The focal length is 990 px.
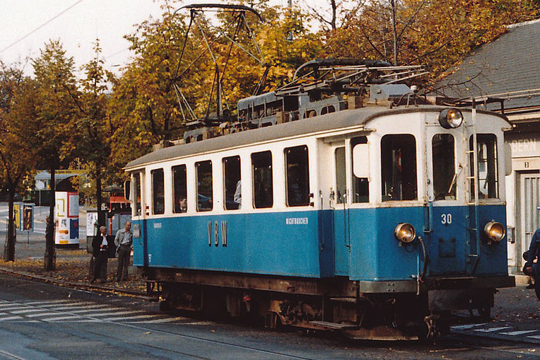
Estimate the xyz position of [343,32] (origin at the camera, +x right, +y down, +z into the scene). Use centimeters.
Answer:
(217, -431, 2887)

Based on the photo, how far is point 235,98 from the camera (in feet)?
81.1

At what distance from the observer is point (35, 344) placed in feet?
46.1

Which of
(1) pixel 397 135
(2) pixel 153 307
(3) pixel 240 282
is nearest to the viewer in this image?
(1) pixel 397 135

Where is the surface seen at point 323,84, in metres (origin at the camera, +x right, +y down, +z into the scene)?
(0.79, -1.42, 14.63)

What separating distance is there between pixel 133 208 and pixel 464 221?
9136 millimetres

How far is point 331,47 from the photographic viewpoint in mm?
28135

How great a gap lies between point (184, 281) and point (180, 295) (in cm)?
93

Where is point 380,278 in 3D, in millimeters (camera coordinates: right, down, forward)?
(1392, 1236, 12414)

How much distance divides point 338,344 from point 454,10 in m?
22.8

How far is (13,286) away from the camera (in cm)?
2739

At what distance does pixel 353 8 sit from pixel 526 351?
20.4 m

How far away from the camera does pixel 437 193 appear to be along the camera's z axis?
1275 cm

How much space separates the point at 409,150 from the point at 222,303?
5735mm

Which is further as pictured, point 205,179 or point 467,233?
point 205,179

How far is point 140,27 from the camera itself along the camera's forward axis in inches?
1025

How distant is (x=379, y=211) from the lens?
12.5 m

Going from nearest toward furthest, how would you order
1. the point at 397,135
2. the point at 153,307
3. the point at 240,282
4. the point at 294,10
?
the point at 397,135, the point at 240,282, the point at 153,307, the point at 294,10

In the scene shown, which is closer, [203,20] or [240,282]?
[240,282]

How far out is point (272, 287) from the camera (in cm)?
1439

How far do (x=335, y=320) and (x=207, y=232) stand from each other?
11.9 feet

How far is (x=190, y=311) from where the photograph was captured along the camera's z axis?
18532 millimetres
